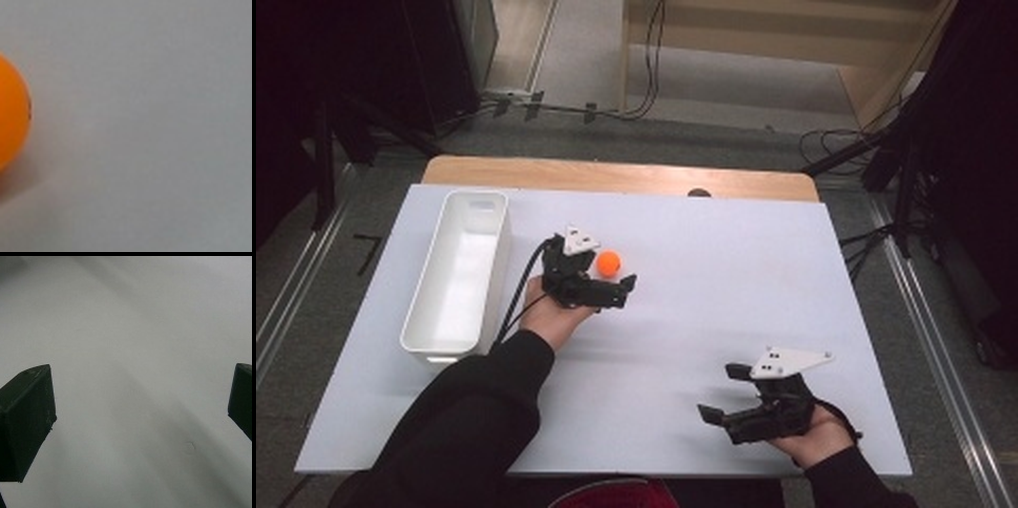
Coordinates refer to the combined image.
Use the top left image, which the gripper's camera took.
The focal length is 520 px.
> The surface at 209,166 and the surface at 133,18: which is further from the camera?
the surface at 133,18
> What is the true 3D distance from the surface at 190,147 to the surface at 92,147? I need it in cm.
The distance is about 3.5 cm.
> How much further from the camera does the surface at 61,15 appear to be than the surface at 92,147? I need it in cm.
2.8 cm, approximately.
> Give me the range from the camera to the surface at 190,147. I need it in cm.
Roughly 18.8 cm from the viewpoint.
